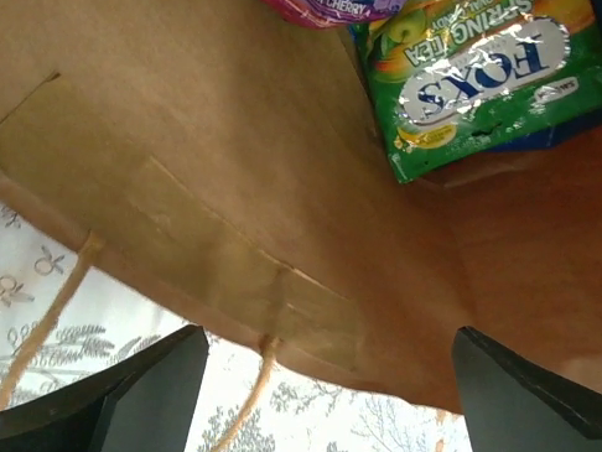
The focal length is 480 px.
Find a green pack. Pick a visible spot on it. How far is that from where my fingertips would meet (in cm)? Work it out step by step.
Where the fingertips would meet: at (328, 338), depth ≈ 14.9 cm
Green pack: at (489, 60), depth ≈ 28.1 cm
Ahead = object depth - fingertip depth = 28.1 - 14.9 = 13.2 cm
Right of the fingertips ≈ 9.2 cm
Down from the fingertips ≈ -14.7 cm
Total distance = sqrt(ahead^2 + right^2 + down^2) = sqrt(13.2^2 + 9.2^2 + (-14.7)^2) = 21.8 cm
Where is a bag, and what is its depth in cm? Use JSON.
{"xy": [203, 131], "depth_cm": 21.3}
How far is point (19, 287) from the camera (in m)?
0.164
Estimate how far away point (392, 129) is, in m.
0.310
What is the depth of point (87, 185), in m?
0.171
